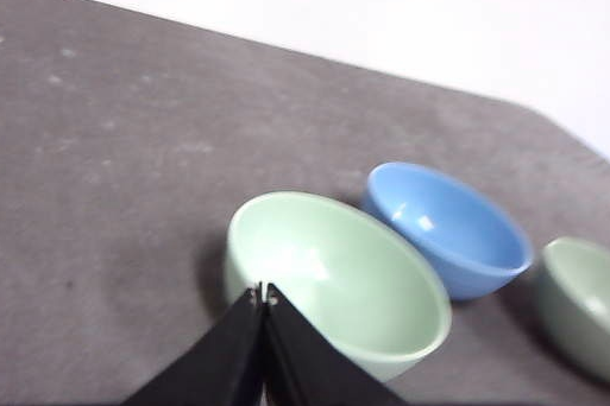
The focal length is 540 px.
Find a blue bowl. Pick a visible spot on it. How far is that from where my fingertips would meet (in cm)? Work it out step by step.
Where the fingertips would meet: pixel (261, 301), depth ~ 13.3 cm
Blue bowl: pixel (446, 229), depth ~ 49.0 cm
Ahead = object depth - fingertip depth = 49.0 - 13.3 = 35.7 cm
Right of the fingertips ~ 16.7 cm
Down from the fingertips ~ 0.6 cm
Total distance = sqrt(ahead**2 + right**2 + down**2) = sqrt(35.7**2 + 16.7**2 + 0.6**2) = 39.4 cm
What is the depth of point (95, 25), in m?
0.655
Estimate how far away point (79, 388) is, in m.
0.254
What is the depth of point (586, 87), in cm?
112.4
